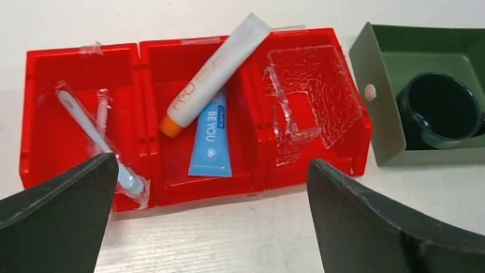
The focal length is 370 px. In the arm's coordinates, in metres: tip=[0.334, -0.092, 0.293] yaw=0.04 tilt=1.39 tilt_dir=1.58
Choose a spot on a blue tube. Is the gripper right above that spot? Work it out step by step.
Blue tube: pixel (211, 160)
Going straight down, the gripper lands at: (189, 262)
Offset right in the picture ≈ 0.018 m
Offset up in the picture ≈ 0.097 m
Picture right, in the arm's axes = (cos(yaw), sin(yaw)) = (cos(0.04), sin(0.04)) = (0.999, 0.040)
Picture up, in the arm's axes = (-sin(yaw), cos(yaw)) = (-0.040, 0.999)
Move = offset right · picture right + offset up · picture up = 0.018 · (0.999, 0.040) + 0.097 · (-0.040, 0.999) = (0.014, 0.098) m
New position = tip + move = (0.334, -0.092) + (0.014, 0.098) = (0.348, 0.006) m
Distance to move = √(0.014² + 0.098²) = 0.099 m
Lined up (within 0.02 m)? 0.099 ≥ 0.02, so no
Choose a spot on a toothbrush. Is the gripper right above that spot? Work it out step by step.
Toothbrush: pixel (129, 181)
Going straight down, the gripper lands at: (189, 262)
Offset right in the picture ≈ -0.062 m
Offset up in the picture ≈ 0.061 m
Picture right, in the arm's axes = (cos(yaw), sin(yaw)) = (cos(0.04), sin(0.04)) = (0.999, 0.040)
Picture up, in the arm's axes = (-sin(yaw), cos(yaw)) = (-0.040, 0.999)
Move = offset right · picture right + offset up · picture up = -0.062 · (0.999, 0.040) + 0.061 · (-0.040, 0.999) = (-0.064, 0.058) m
New position = tip + move = (0.334, -0.092) + (-0.064, 0.058) = (0.270, -0.034) m
Distance to move = √((-0.064)² + 0.058²) = 0.086 m
Lined up (within 0.02 m)? 0.086 ≥ 0.02, so no
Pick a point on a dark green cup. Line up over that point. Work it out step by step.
Dark green cup: pixel (442, 115)
Going straight down, the gripper lands at: (189, 262)
Offset right in the picture ≈ 0.308 m
Offset up in the picture ≈ 0.173 m
Picture right, in the arm's axes = (cos(yaw), sin(yaw)) = (cos(0.04), sin(0.04)) = (0.999, 0.040)
Picture up, in the arm's axes = (-sin(yaw), cos(yaw)) = (-0.040, 0.999)
Move = offset right · picture right + offset up · picture up = 0.308 · (0.999, 0.040) + 0.173 · (-0.040, 0.999) = (0.301, 0.185) m
New position = tip + move = (0.334, -0.092) + (0.301, 0.185) = (0.635, 0.093) m
Distance to move = √(0.301² + 0.185²) = 0.353 m
Already lined up (within 0.02 m)? 0.353 ≥ 0.02, so no
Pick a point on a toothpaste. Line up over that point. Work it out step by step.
Toothpaste: pixel (253, 31)
Going straight down, the gripper lands at: (189, 262)
Offset right in the picture ≈ 0.055 m
Offset up in the picture ≈ 0.226 m
Picture right, in the arm's axes = (cos(yaw), sin(yaw)) = (cos(0.04), sin(0.04)) = (0.999, 0.040)
Picture up, in the arm's axes = (-sin(yaw), cos(yaw)) = (-0.040, 0.999)
Move = offset right · picture right + offset up · picture up = 0.055 · (0.999, 0.040) + 0.226 · (-0.040, 0.999) = (0.046, 0.228) m
New position = tip + move = (0.334, -0.092) + (0.046, 0.228) = (0.380, 0.136) m
Distance to move = √(0.046² + 0.228²) = 0.233 m
Already lined up (within 0.02 m)? 0.233 ≥ 0.02, so no
